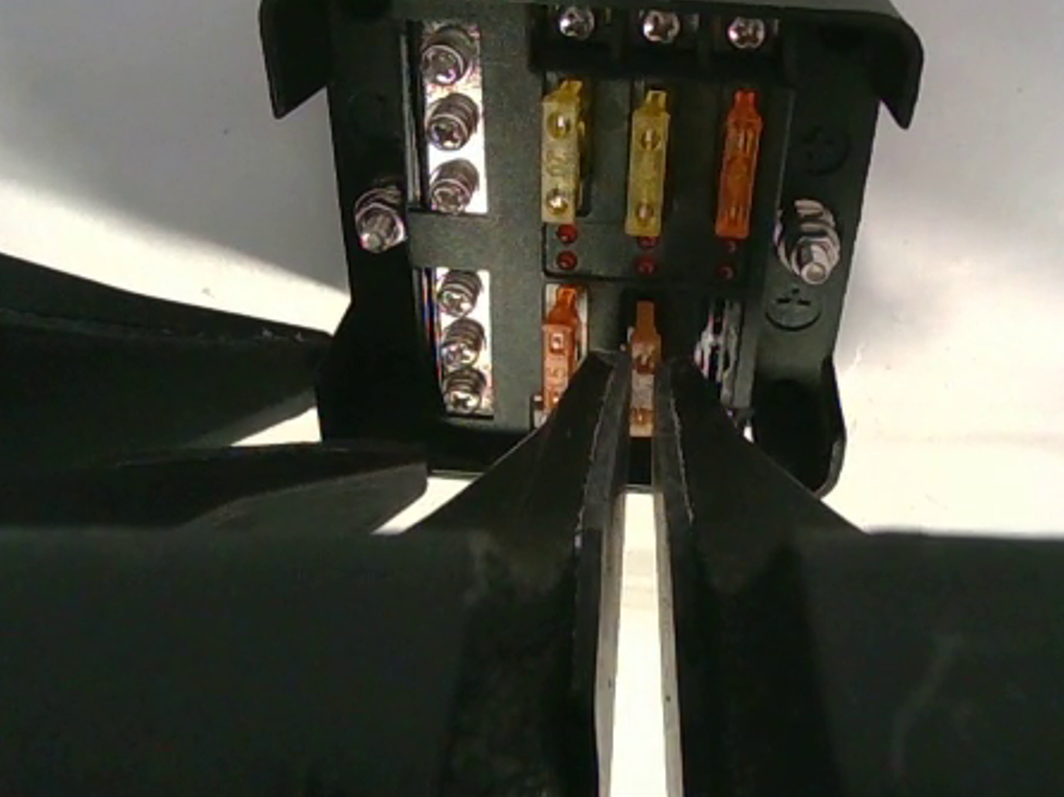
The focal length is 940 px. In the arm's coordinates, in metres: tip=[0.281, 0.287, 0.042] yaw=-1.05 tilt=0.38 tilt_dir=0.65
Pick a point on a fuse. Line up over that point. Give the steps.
Fuse: pixel (647, 125)
Going straight down, the gripper lands at: (637, 278)
Error right in the image ~ 0.004 m
Error up in the image ~ 0.041 m
Image right, in the arm's axes = (cos(yaw), sin(yaw)) = (cos(-1.05), sin(-1.05)) = (0.498, -0.867)
Image up, in the arm's axes = (-sin(yaw), cos(yaw)) = (0.867, 0.498)
Move = error right * image right + error up * image up = 0.004 * (0.498, -0.867) + 0.041 * (0.867, 0.498) = (0.038, 0.017) m
Target = tip + move = (0.281, 0.287) + (0.038, 0.017) = (0.319, 0.304) m
Length of the move = sqrt(0.038**2 + 0.017**2) = 0.042 m
Lined up before the move (within 0.02 m)? 0.042 >= 0.02, so no
